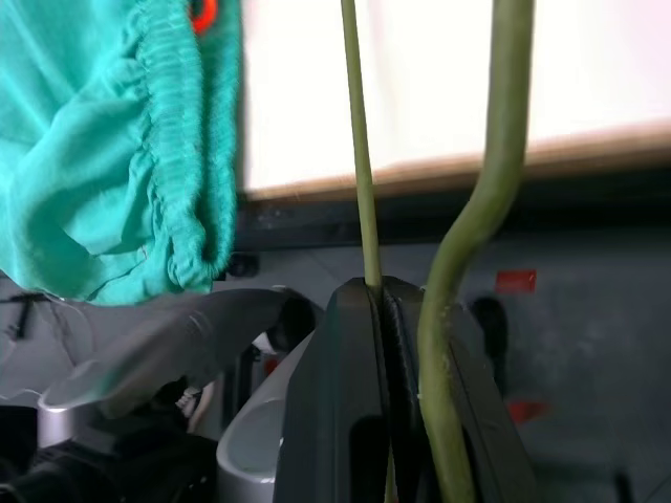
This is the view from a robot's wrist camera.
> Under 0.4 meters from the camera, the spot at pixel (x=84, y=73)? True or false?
True
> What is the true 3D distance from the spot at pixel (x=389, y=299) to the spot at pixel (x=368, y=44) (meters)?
0.095
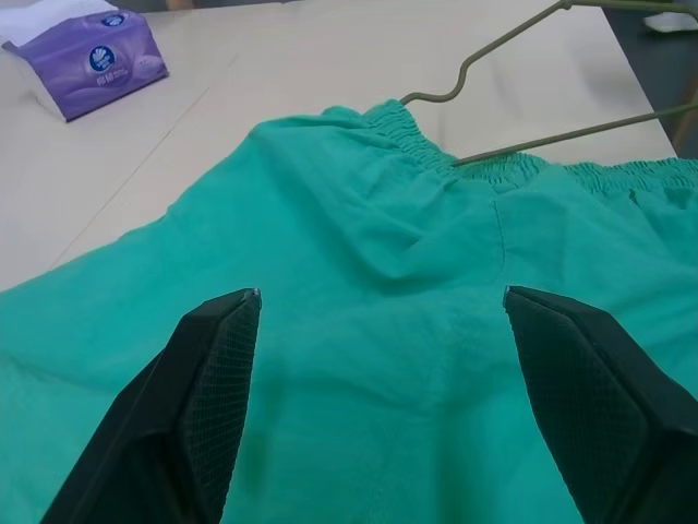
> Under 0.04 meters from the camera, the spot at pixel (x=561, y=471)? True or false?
False
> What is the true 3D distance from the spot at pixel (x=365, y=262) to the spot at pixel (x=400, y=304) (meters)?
0.036
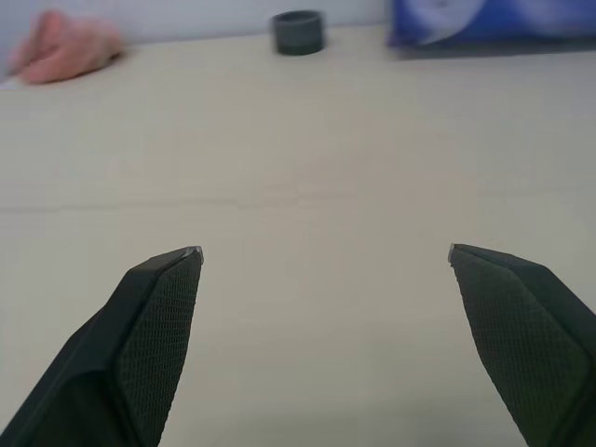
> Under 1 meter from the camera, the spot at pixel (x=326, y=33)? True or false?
True
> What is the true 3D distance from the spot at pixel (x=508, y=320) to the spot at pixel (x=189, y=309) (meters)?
0.073
